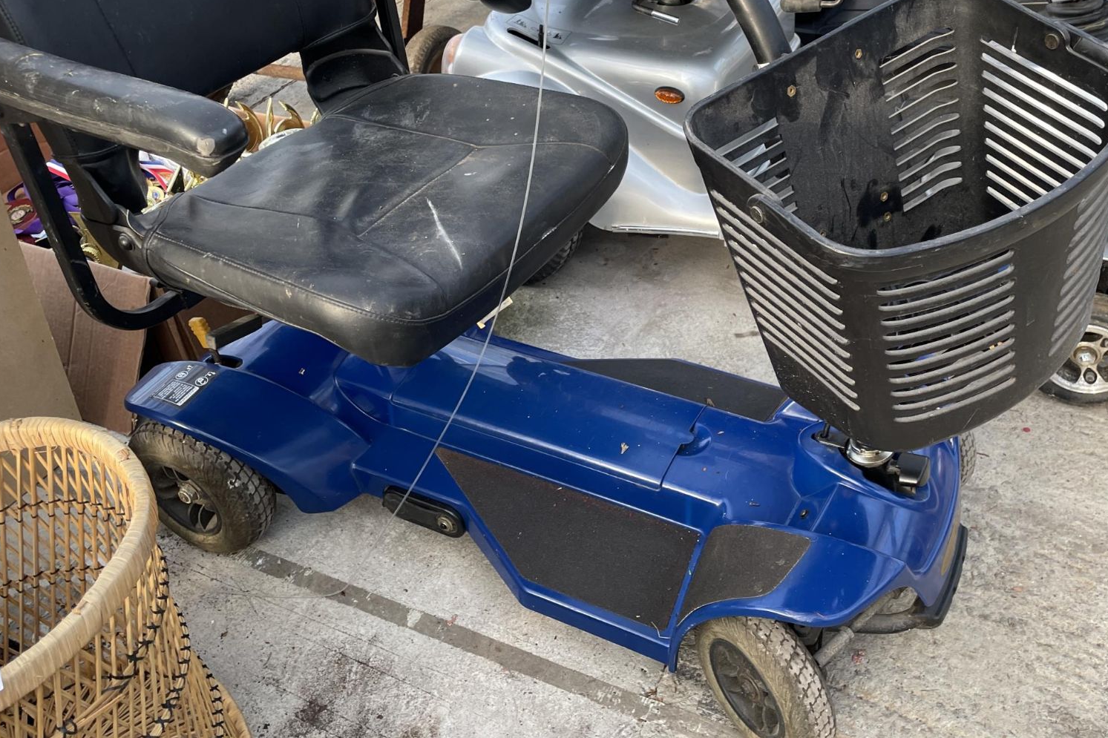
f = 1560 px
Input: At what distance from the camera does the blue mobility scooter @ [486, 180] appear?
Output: 152 centimetres
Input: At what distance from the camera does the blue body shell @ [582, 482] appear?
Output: 157 centimetres
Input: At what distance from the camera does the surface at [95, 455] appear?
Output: 141 centimetres
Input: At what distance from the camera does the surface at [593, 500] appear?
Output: 160 centimetres
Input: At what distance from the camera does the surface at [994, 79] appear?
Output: 139 centimetres
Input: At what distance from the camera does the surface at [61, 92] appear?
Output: 134 centimetres
